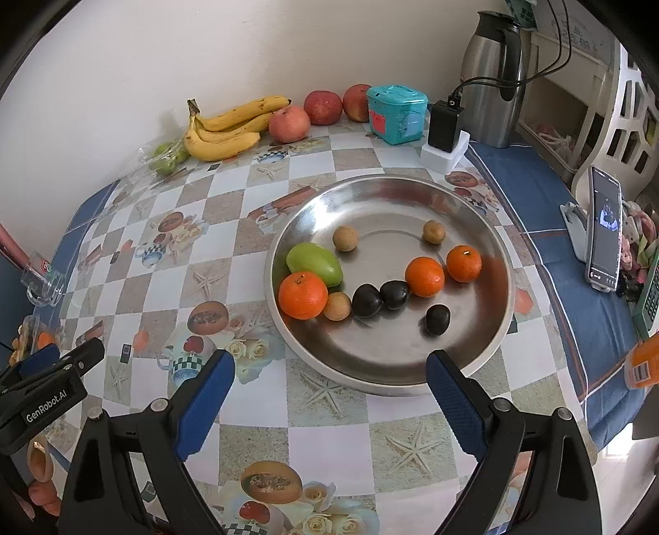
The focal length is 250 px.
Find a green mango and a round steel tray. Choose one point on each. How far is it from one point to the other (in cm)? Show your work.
Green mango: pixel (305, 257), depth ≈ 22.6 cm
Round steel tray: pixel (381, 353), depth ≈ 20.9 cm
Offset across the image ≈ 10.7 cm
Depth offset = 22.6 - 20.9 = 1.7 cm
Total distance = √(offset across the image² + depth offset²) = √(10.7² + 1.7²) = 10.8 cm
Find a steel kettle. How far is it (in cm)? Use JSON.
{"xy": [484, 123], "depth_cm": 33.0}
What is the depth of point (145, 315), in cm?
26.0
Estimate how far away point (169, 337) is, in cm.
24.1
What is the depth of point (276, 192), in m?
0.33
